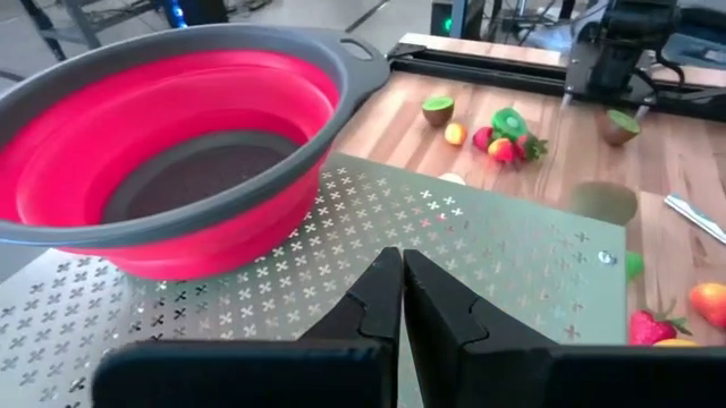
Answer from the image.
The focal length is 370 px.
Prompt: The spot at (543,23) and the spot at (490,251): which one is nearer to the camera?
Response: The spot at (490,251)

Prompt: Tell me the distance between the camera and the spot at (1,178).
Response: 19.1 centimeters

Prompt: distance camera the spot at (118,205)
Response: 23.7 centimeters

